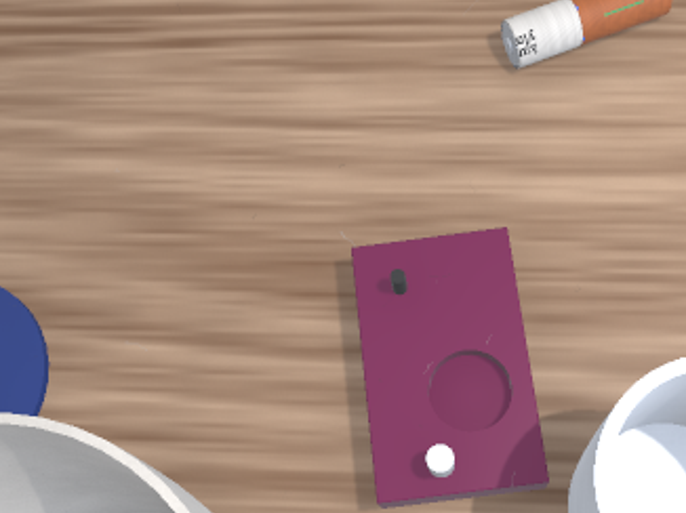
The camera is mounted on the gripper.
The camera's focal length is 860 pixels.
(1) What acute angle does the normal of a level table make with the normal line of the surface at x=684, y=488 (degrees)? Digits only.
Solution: 0
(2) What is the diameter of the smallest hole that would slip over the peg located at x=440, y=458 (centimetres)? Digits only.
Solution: 0.9
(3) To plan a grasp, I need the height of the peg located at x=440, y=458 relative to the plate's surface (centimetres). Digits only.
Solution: 1.3
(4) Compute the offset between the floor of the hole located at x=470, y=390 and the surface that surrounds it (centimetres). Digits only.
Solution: 0.7
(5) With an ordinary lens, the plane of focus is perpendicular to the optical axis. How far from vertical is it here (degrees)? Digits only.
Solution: 67
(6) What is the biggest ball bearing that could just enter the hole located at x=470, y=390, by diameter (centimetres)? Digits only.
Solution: 3.0
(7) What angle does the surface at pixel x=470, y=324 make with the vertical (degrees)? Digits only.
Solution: 90
